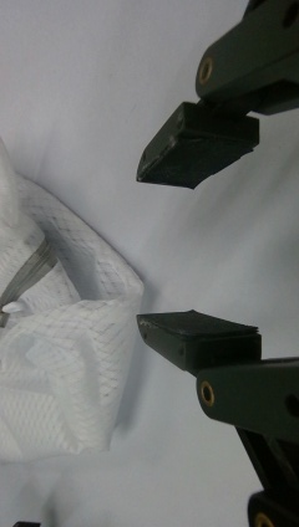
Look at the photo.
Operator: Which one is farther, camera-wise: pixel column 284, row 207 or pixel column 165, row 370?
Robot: pixel column 165, row 370
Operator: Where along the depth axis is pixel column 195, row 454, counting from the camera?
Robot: approx. 0.171 m
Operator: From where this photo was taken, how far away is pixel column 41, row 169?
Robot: approx. 0.193 m
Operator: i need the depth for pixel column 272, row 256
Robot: approx. 0.128 m
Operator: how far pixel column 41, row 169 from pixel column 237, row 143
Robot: approx. 0.160 m
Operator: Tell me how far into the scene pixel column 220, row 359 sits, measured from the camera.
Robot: approx. 0.071 m
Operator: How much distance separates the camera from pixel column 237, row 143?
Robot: approx. 0.074 m
